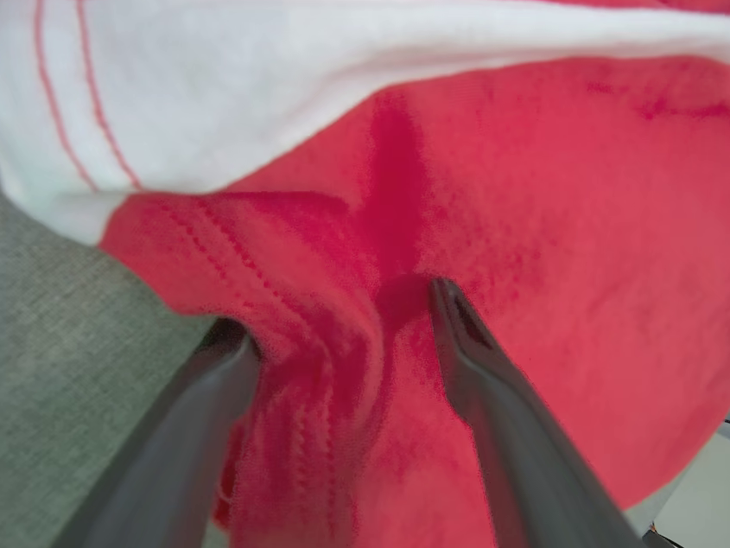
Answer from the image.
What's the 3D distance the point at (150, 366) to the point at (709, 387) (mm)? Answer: 196 mm.
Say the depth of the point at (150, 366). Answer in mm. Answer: 90 mm.
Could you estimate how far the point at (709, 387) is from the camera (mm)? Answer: 166 mm.
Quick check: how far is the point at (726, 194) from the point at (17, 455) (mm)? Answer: 223 mm.
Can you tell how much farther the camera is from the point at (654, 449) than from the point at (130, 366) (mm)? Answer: 74 mm.
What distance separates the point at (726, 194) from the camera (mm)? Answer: 153 mm.
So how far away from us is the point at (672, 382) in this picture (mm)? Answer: 159 mm.
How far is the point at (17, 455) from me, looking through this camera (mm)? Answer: 81 mm.
